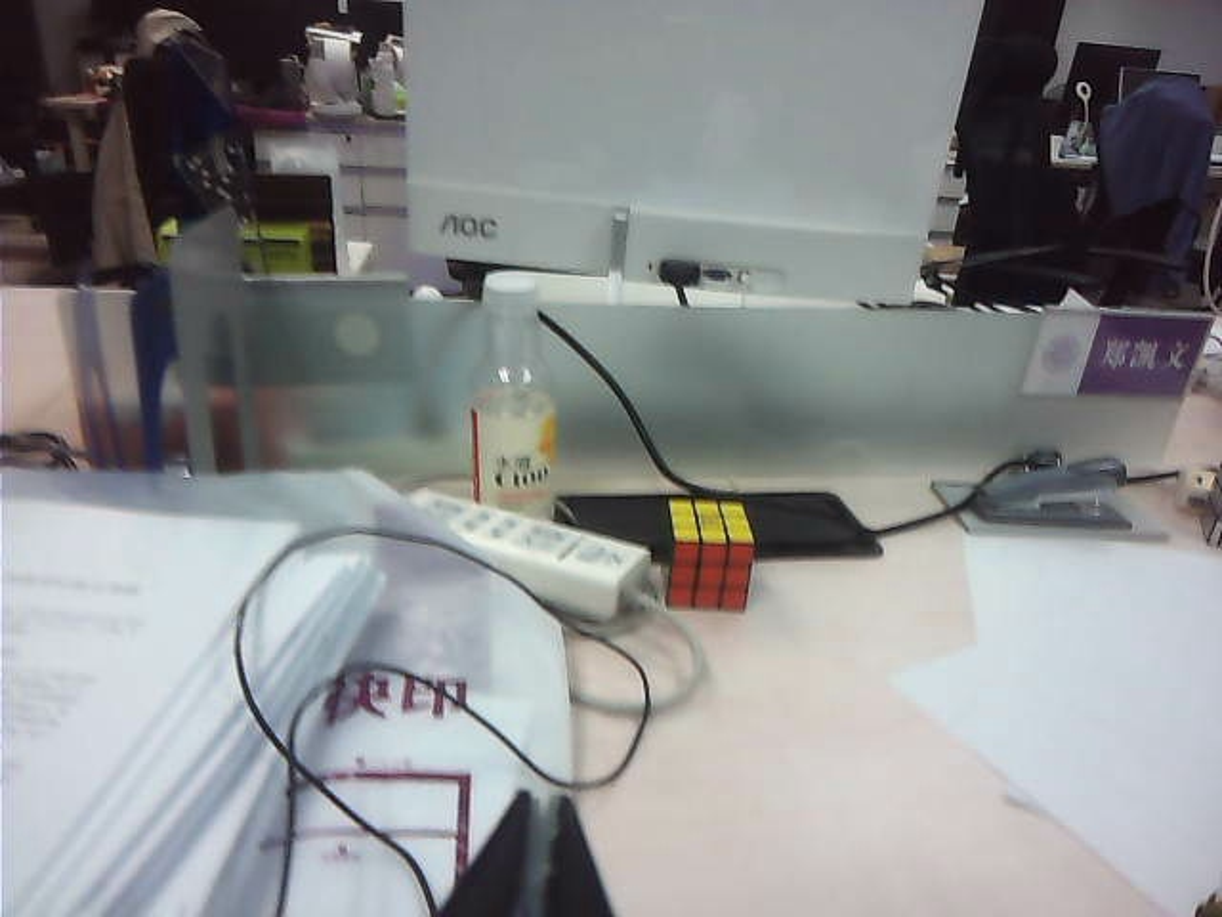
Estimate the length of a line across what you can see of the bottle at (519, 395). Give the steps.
Real span ≈ 5.4 cm
Edges: (476, 395), (548, 395)
Span in the image = 548 - 476 = 72 px
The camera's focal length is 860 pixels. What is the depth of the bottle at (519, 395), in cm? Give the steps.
Depth = focal length * real span / span in the image = 860 * 5.4 / 72 = 64.5 cm
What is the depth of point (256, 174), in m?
0.859
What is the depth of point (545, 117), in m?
0.854
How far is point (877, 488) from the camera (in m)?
0.820
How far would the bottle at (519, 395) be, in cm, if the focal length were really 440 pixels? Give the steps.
Depth = focal length * real span / span in the image = 440 * 5.4 / 72 = 33.0 cm
